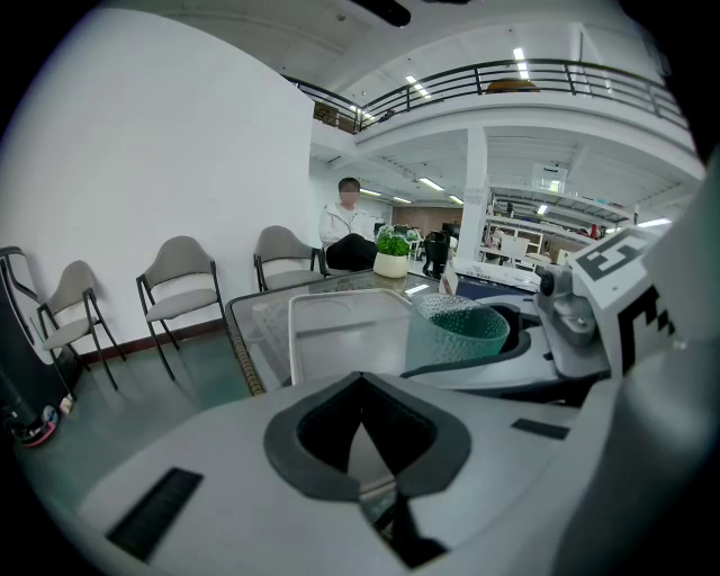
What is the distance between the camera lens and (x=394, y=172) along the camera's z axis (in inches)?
150.91

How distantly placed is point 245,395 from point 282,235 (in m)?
1.188

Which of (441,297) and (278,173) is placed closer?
(441,297)

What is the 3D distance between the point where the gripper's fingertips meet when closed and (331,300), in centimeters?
24.0

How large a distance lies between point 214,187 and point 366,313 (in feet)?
4.667

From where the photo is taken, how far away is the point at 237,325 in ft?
0.871

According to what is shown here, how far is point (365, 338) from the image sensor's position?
241 millimetres

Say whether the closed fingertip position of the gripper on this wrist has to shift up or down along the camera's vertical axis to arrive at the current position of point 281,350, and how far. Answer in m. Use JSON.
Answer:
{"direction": "down", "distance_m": 0.036}

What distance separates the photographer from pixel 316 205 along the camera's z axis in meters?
4.078

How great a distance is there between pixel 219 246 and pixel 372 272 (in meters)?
1.195

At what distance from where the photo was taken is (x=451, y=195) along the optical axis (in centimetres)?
447.8

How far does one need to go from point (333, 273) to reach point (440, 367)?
4.441 feet

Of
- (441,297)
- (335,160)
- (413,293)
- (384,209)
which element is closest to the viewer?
(441,297)

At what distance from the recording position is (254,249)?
122.6 centimetres

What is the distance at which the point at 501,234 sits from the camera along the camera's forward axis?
1698 millimetres

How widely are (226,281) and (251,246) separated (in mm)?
341

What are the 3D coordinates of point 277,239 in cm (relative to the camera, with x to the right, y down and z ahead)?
(-67.9, -41.1, 128.0)

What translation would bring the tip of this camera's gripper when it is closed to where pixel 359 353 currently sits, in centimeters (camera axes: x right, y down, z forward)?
(-0.9, 3.0, 10.1)

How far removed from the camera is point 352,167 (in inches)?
161.51

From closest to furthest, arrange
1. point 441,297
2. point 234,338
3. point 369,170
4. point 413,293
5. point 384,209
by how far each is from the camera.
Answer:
point 441,297, point 234,338, point 413,293, point 369,170, point 384,209

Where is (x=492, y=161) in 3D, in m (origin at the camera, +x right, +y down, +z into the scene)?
(2.753, -2.674, 2.502)

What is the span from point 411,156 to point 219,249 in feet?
13.148

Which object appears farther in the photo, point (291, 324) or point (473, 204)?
point (473, 204)

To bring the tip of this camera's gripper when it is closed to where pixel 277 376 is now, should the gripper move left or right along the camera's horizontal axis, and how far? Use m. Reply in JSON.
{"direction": "left", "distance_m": 0.109}

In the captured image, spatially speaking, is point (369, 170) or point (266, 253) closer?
point (266, 253)

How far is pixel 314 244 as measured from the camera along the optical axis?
172.06 inches

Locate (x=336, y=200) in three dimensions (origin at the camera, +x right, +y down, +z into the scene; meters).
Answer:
(-0.653, -2.483, 4.419)
